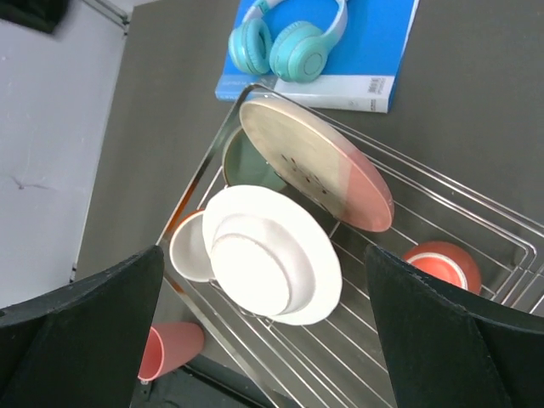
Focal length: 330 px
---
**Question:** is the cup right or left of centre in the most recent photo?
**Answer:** left

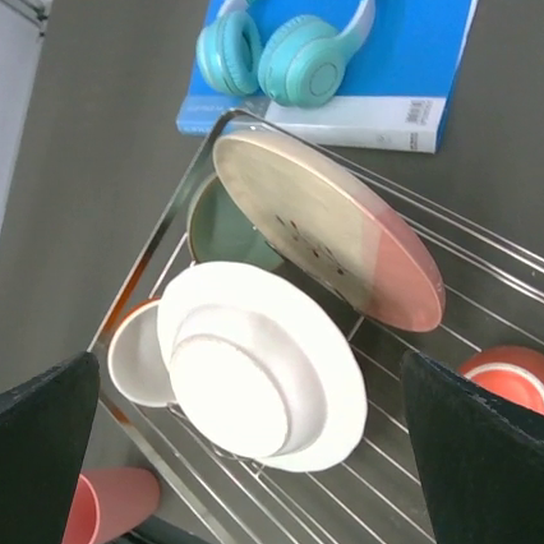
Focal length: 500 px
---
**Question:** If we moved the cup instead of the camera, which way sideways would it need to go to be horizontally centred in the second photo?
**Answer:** right

